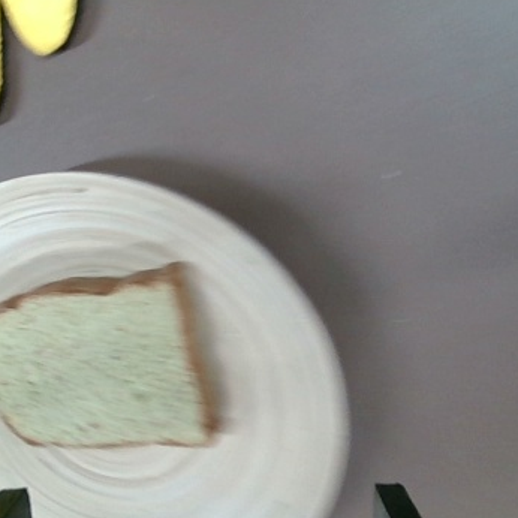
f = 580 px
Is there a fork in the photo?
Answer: No, there isn't.
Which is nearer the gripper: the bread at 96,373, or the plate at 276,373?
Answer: The plate.
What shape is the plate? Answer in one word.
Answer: Round
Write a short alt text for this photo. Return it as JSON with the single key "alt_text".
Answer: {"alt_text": "A slice of bread with a brown crust on a white plate, with part of a yellow object in the corner"}
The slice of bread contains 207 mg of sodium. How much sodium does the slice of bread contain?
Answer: The slice of bread contains 207 mg of sodium.
